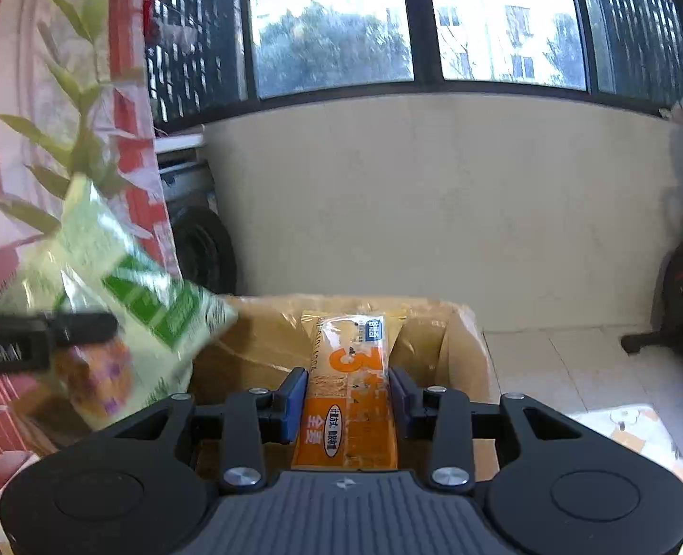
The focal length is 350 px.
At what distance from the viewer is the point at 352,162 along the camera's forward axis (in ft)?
4.173

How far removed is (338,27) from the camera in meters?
1.204

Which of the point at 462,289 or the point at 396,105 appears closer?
the point at 396,105

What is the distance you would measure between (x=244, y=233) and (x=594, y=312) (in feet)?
5.210

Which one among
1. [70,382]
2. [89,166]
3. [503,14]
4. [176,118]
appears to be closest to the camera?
[70,382]

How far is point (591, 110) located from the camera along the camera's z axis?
1.002 metres

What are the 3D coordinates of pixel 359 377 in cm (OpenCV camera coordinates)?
(0.7, 3.6, 12.5)

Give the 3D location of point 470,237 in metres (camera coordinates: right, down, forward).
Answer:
(0.496, -0.155, 1.299)

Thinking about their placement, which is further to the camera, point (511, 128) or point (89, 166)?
point (511, 128)

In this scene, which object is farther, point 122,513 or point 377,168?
point 377,168

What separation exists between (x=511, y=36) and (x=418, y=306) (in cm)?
145.0

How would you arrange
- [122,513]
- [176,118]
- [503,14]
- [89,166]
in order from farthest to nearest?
[176,118] → [503,14] → [89,166] → [122,513]

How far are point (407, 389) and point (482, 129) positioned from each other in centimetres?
128.3

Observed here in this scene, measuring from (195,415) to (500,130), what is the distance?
1343 mm

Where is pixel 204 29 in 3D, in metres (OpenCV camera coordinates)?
(-0.652, -1.182, 1.292)

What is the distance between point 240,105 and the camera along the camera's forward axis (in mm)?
1361

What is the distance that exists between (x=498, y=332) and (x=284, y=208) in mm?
1044

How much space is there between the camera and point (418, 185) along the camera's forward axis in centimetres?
126.3

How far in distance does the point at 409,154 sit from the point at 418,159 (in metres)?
0.037

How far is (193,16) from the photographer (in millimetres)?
1265

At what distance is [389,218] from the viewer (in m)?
1.328

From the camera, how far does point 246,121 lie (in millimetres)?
1277

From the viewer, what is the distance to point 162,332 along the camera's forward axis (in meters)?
0.191
